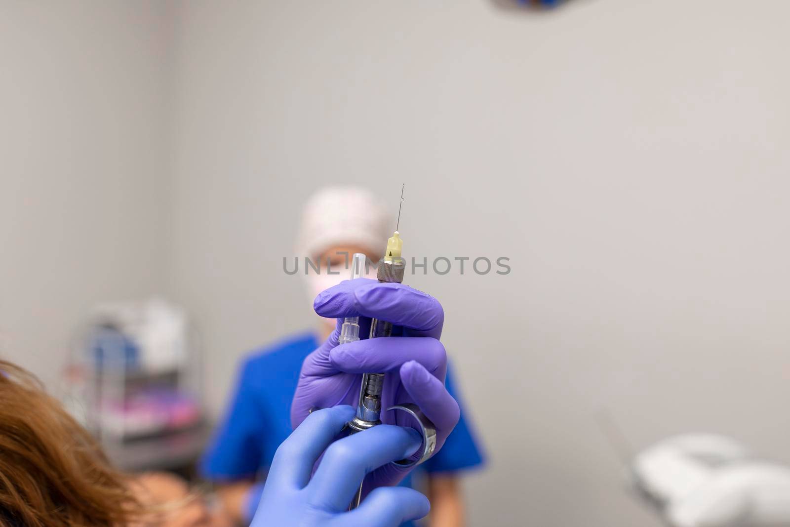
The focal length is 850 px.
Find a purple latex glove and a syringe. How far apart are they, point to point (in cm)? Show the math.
Purple latex glove: at (381, 355), depth: about 41.4 cm
Syringe: at (376, 330), depth: about 43.0 cm
Difference in the image plane: about 1.1 cm
Depth difference = 43.0 - 41.4 = 1.6 cm
Distance = sqrt(difference in the image plane^2 + depth difference^2) = sqrt(1.1^2 + 1.6^2) = 1.9 cm
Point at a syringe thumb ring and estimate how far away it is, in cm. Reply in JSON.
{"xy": [423, 431], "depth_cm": 42.0}
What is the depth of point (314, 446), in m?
0.41
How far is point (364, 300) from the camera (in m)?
0.41
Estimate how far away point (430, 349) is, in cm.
42.5
